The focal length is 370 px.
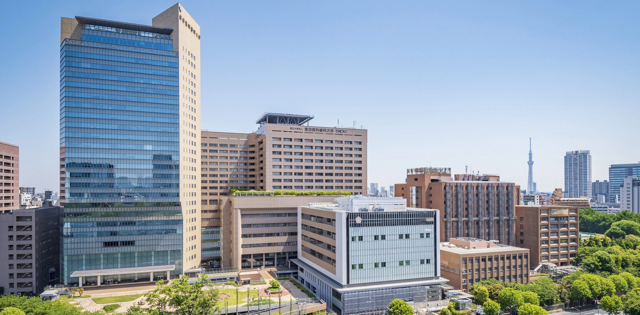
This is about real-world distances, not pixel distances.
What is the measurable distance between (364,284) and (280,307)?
60.0ft

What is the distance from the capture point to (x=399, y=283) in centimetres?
7956

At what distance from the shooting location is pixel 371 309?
76250 mm

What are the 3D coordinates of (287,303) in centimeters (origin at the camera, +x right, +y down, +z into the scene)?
(-705, 3130, 7831)

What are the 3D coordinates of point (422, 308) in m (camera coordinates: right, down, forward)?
(22.05, 32.34, 78.50)

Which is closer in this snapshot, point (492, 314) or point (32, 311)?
point (32, 311)

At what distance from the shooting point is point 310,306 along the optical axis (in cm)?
7644

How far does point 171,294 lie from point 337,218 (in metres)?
35.6

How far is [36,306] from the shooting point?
6328 centimetres

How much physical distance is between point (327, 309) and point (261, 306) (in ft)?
46.7

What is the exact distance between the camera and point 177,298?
218ft

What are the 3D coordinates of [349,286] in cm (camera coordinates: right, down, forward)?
(624, 2700, 7631)

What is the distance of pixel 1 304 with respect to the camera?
6359cm

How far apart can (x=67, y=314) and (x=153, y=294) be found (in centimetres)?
1323

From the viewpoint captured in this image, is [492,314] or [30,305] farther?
[492,314]

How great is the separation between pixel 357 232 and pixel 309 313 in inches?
756

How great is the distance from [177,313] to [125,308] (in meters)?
16.2

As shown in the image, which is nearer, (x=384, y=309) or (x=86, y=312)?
(x=86, y=312)

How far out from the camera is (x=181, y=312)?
220 ft

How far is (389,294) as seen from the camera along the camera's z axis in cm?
7794

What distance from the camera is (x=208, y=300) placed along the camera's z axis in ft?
218
